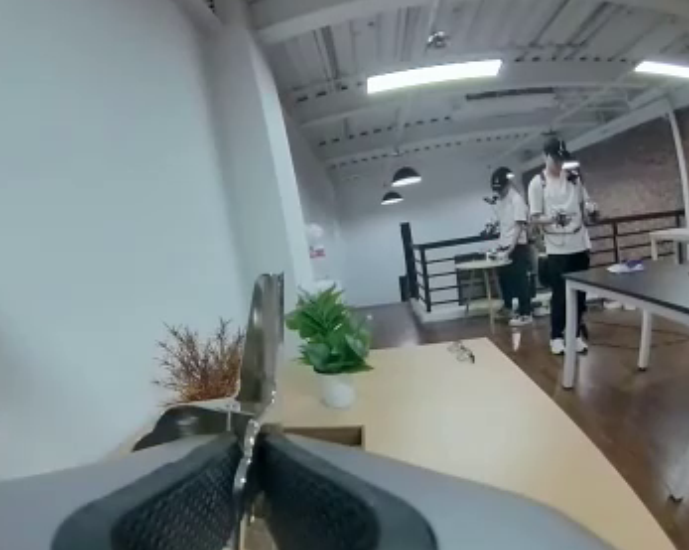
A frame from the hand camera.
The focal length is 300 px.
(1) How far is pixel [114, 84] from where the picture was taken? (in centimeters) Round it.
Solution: Around 68 centimeters.
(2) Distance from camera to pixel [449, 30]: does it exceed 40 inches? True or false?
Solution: True.
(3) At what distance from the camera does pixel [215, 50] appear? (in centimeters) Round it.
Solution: I'd estimate 142 centimeters.
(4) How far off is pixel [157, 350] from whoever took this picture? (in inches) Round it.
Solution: It's about 30 inches away.
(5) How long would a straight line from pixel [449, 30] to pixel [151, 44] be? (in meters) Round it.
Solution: It comes to 2.71 meters.
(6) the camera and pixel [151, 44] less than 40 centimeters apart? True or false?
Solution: False.
